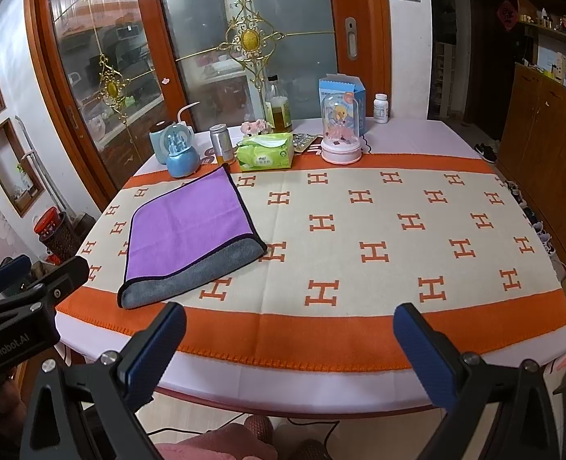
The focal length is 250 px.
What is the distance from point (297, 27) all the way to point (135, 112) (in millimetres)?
811

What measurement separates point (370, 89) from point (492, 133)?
2.816 metres

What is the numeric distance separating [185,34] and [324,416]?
3.777ft

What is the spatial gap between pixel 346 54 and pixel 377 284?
2.551ft

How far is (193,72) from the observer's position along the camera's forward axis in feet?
2.597

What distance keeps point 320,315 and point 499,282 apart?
322 millimetres

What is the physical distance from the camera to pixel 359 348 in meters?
0.294

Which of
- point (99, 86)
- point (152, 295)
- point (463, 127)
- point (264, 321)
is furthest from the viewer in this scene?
point (463, 127)

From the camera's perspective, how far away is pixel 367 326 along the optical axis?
31.3cm

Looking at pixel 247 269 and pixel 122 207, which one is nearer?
pixel 247 269

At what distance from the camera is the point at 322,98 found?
67.3cm

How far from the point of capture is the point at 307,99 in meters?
0.864

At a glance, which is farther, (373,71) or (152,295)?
(373,71)

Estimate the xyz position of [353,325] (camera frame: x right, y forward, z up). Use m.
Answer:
(0.096, 0.319, -0.132)

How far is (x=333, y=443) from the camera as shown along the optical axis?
69.1cm

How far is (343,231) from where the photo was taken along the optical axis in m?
0.445

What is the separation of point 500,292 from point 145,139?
1.415 meters

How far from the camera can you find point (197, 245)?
467 mm

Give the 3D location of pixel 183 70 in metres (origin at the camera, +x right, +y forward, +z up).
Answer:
(-0.395, 0.785, 0.627)

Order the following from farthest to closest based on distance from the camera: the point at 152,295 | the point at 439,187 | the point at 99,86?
the point at 99,86 > the point at 439,187 > the point at 152,295

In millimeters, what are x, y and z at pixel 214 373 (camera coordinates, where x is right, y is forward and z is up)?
(-96, 296, -197)

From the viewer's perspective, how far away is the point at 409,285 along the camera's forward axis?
0.344m

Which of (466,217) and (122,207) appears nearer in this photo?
(466,217)
